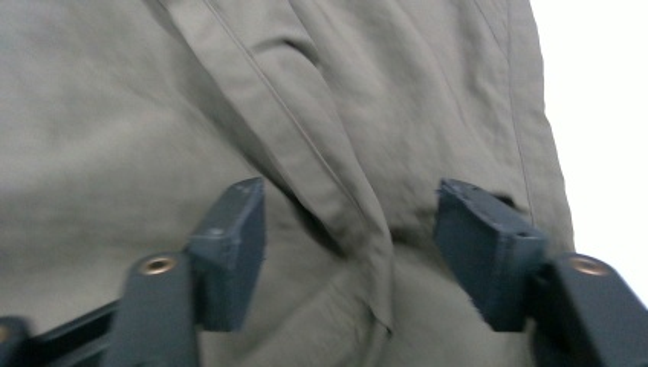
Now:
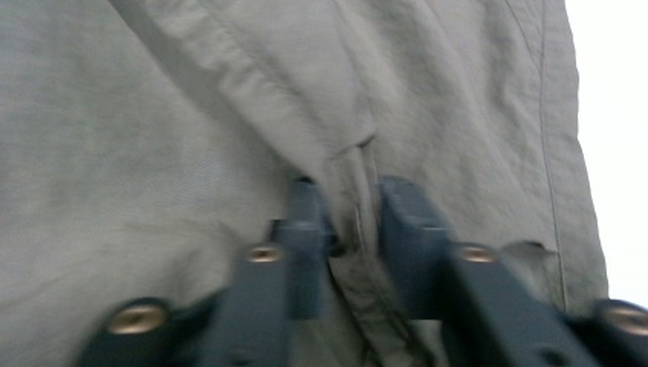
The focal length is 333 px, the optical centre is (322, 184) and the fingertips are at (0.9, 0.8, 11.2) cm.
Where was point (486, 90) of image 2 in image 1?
[462, 79]
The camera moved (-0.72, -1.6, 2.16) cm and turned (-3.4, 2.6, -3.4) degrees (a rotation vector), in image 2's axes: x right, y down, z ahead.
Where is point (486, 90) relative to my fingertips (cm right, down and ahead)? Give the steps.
Match in image 1: (462, 79)
Lens distortion: small
With the camera's turn undone = (462, 79) rotated by (3.4, -2.6, 3.4) degrees = (454, 67)
Disparity in x = 454 - 486 = -32 px
Pixels from centre = 454 - 322 = 132 px
Depth = (focal length · move right - pixels from centre · move ahead) / disparity = (333 · (-0.72) - 132 · 2.16) / (-32) = (-239.76 - 285.12) / (-32) = -524.88 / (-32) = 16.4 cm
Right of the camera = (x - centre x) · depth / focal length = (486 - 322) · 16.4 / 333 = 8.1 cm
Down from the camera = (y - centre y) · depth / focal length = (90 - 184) · 16.4 / 333 = -4.6 cm
Offset = (right, down, depth) - fingertips = (8.1, -4.6, 16.4) - (0.9, 0.8, 11.2) = (7.2, -5.4, 5.2) cm
Between the fingers? no
